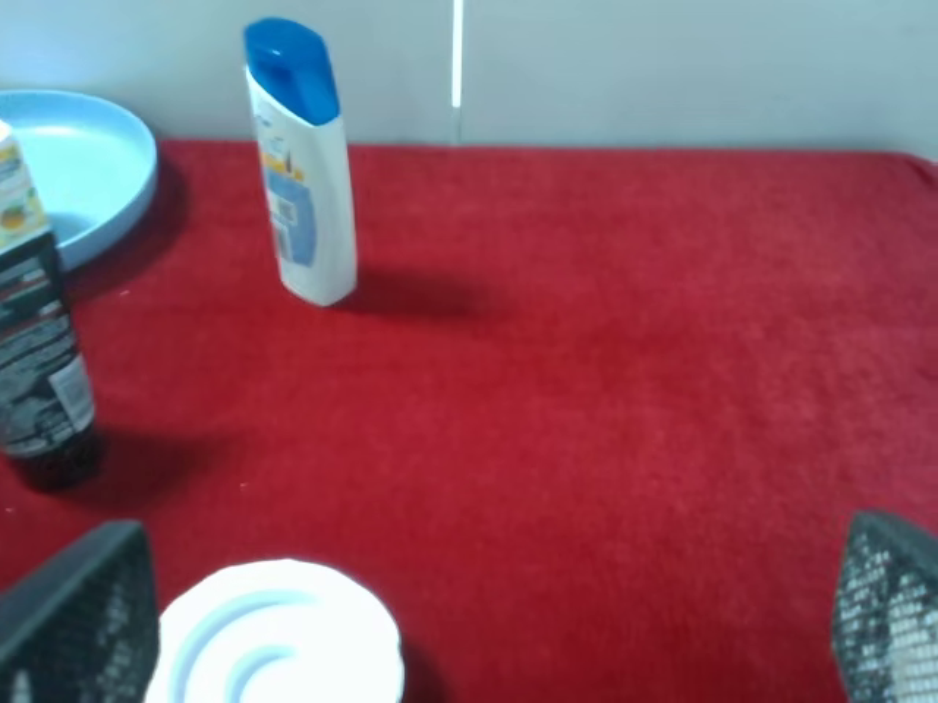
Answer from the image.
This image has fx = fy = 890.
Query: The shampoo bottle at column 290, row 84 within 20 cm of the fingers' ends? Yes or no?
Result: No
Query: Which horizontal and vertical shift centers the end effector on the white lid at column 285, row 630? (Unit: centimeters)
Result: left 7.3, down 17.4
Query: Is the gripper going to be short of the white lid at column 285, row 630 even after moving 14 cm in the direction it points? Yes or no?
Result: Yes
